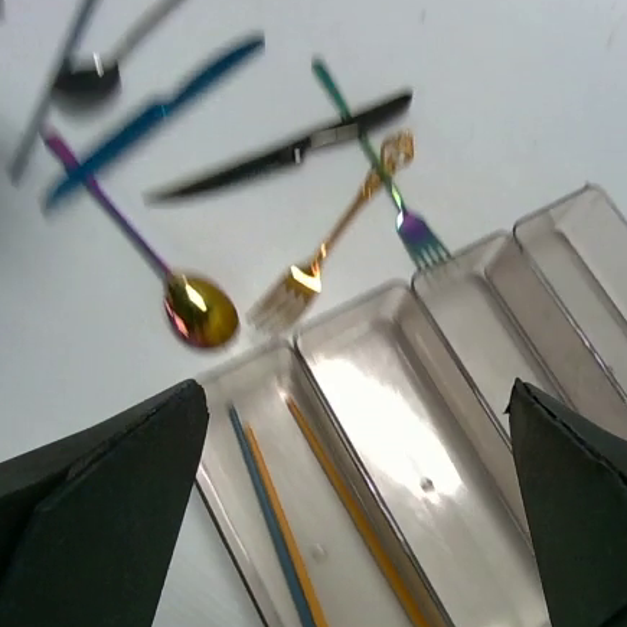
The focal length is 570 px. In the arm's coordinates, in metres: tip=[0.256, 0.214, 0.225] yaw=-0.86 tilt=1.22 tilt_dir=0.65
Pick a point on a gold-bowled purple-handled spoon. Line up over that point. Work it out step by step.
Gold-bowled purple-handled spoon: at (202, 316)
Spot straight below the gripper: (315, 470)
Gap right in the picture ≈ -0.077 m
Gap up in the picture ≈ 0.095 m
Picture right, in the arm's axes = (cos(yaw), sin(yaw)) = (cos(-0.86), sin(-0.86)) = (0.652, -0.758)
Picture up, in the arm's axes = (-sin(yaw), cos(yaw)) = (0.758, 0.652)
Move = gap right · picture right + gap up · picture up = -0.077 · (0.652, -0.758) + 0.095 · (0.758, 0.652) = (0.022, 0.120) m
Target = tip + move = (0.256, 0.214) + (0.022, 0.120) = (0.278, 0.334) m
Distance to move = √(0.022² + 0.120²) = 0.122 m
Lined up already (within 0.02 m)? 0.122 ≥ 0.02, so no
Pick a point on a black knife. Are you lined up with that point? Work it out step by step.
Black knife: at (333, 133)
Spot straight below the gripper: (315, 470)
Gap right in the picture ≈ 0.004 m
Gap up in the picture ≈ 0.251 m
Picture right, in the arm's axes = (cos(yaw), sin(yaw)) = (cos(-0.86), sin(-0.86)) = (0.652, -0.758)
Picture up, in the arm's axes = (-sin(yaw), cos(yaw)) = (0.758, 0.652)
Move = gap right · picture right + gap up · picture up = 0.004 · (0.652, -0.758) + 0.251 · (0.758, 0.652) = (0.193, 0.161) m
Target = tip + move = (0.256, 0.214) + (0.193, 0.161) = (0.449, 0.375) m
Distance to move = √(0.193² + 0.161²) = 0.251 m
Lined up (within 0.02 m)? 0.251 ≥ 0.02, so no
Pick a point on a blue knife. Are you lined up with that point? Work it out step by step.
Blue knife: at (157, 111)
Spot straight below the gripper: (315, 470)
Gap right in the picture ≈ -0.128 m
Gap up in the picture ≈ 0.258 m
Picture right, in the arm's axes = (cos(yaw), sin(yaw)) = (cos(-0.86), sin(-0.86)) = (0.652, -0.758)
Picture up, in the arm's axes = (-sin(yaw), cos(yaw)) = (0.758, 0.652)
Move = gap right · picture right + gap up · picture up = -0.128 · (0.652, -0.758) + 0.258 · (0.758, 0.652) = (0.112, 0.265) m
Target = tip + move = (0.256, 0.214) + (0.112, 0.265) = (0.368, 0.479) m
Distance to move = √(0.112² + 0.265²) = 0.288 m
Lined up (within 0.02 m)? 0.288 ≥ 0.02, so no
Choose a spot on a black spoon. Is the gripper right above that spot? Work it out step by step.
Black spoon: at (87, 82)
Spot straight below the gripper: (315, 470)
Gap right in the picture ≈ -0.175 m
Gap up in the picture ≈ 0.267 m
Picture right, in the arm's axes = (cos(yaw), sin(yaw)) = (cos(-0.86), sin(-0.86)) = (0.652, -0.758)
Picture up, in the arm's axes = (-sin(yaw), cos(yaw)) = (0.758, 0.652)
Move = gap right · picture right + gap up · picture up = -0.175 · (0.652, -0.758) + 0.267 · (0.758, 0.652) = (0.088, 0.307) m
Target = tip + move = (0.256, 0.214) + (0.088, 0.307) = (0.344, 0.521) m
Distance to move = √(0.088² + 0.307²) = 0.319 m
Lined up (within 0.02 m)? 0.319 ≥ 0.02, so no
